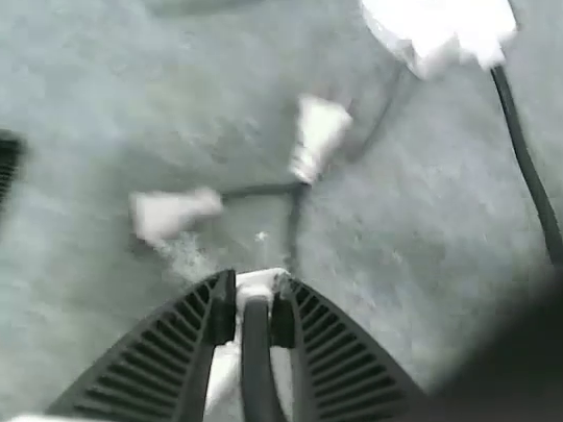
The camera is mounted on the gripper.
Input: Taking depth into account, what's the distance between the point at 49,91 and the point at 488,150?
Output: About 23 centimetres.
Input: I'm checking: the point at 306,228 further than 9.2 centimetres from the camera?
Output: Yep.
Input: Tell me which of the point at 49,91 and the point at 536,201 sits nearer to the lens.
Output: The point at 536,201.
Input: Find the depth of the point at 510,93.
Output: About 22 centimetres.
Input: Quick one: depth of the point at 488,150?
Output: About 22 centimetres.
